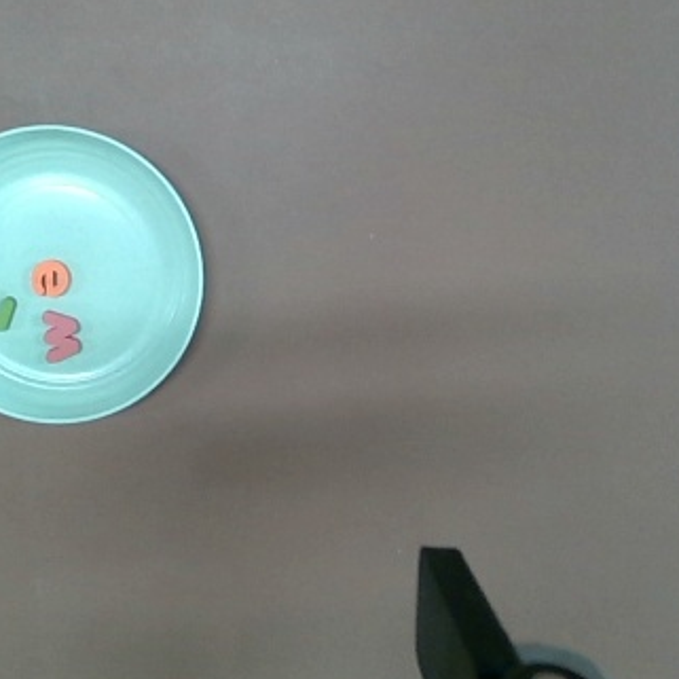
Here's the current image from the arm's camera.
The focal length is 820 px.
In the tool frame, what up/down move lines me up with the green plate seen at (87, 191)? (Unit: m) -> 0.064 up
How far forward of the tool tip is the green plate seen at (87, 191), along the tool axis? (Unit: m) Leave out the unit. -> 0.398
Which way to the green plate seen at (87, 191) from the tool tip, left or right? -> left
